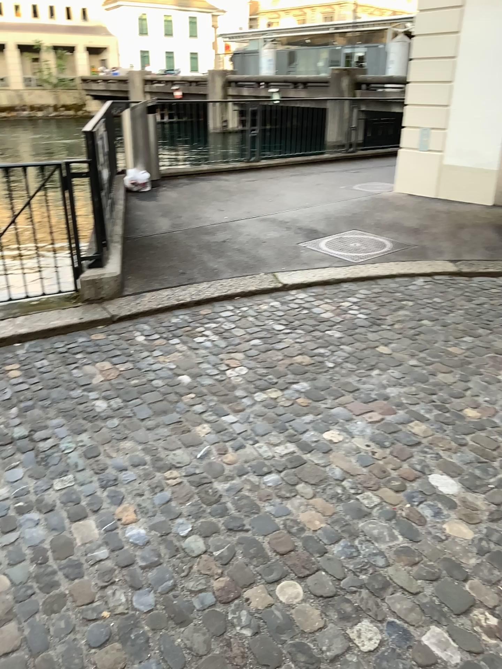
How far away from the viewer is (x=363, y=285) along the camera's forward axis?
15.2ft

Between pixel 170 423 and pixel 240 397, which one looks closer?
pixel 170 423

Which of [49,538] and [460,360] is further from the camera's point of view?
[460,360]

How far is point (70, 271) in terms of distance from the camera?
444 centimetres

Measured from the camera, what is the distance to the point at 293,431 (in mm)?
2621

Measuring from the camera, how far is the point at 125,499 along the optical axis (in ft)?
7.25

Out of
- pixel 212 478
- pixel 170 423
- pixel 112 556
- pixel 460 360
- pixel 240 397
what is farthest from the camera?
pixel 460 360

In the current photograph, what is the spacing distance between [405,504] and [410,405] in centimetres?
77

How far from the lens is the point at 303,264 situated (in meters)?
4.98

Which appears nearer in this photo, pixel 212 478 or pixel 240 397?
pixel 212 478

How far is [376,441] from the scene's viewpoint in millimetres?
2516

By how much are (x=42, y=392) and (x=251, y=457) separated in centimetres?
132

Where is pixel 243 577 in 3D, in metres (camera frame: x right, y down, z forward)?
(-0.03, 0.80, 1.82)

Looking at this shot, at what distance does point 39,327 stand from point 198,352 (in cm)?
122

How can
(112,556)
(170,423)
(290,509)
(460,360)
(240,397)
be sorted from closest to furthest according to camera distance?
(112,556) < (290,509) < (170,423) < (240,397) < (460,360)

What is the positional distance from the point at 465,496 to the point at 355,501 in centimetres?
42

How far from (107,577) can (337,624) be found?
755mm

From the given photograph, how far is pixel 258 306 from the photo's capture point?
4266 mm

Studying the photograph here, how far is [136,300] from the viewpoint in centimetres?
427

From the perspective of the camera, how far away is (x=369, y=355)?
3373 millimetres

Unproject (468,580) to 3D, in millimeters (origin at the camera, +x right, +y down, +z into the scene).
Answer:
(688, 789, 1779)

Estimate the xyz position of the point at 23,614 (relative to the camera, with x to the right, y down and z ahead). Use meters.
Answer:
(-0.70, 0.87, 1.72)

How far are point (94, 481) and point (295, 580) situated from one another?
0.97m
